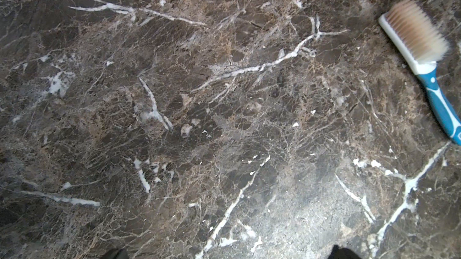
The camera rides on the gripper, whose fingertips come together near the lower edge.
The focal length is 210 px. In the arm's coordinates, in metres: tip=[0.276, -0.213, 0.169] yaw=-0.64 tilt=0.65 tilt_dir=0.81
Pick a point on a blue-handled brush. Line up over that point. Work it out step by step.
Blue-handled brush: pixel (422, 53)
Spot straight below the gripper: (217, 208)
Error right in the image ≈ 0.257 m
Error up in the image ≈ 0.176 m
Image right, in the arm's axes = (cos(yaw), sin(yaw)) = (cos(-0.64), sin(-0.64)) = (0.802, -0.597)
Image up, in the arm's axes = (-sin(yaw), cos(yaw)) = (0.597, 0.802)
Move = error right · image right + error up · image up = 0.257 · (0.802, -0.597) + 0.176 · (0.597, 0.802) = (0.311, -0.012) m
New position = tip + move = (0.276, -0.213) + (0.311, -0.012) = (0.587, -0.225) m
Distance to move = √(0.311² + (-0.012)²) = 0.311 m
Lined up to begin with (within 0.02 m)? 0.311 ≥ 0.02, so no
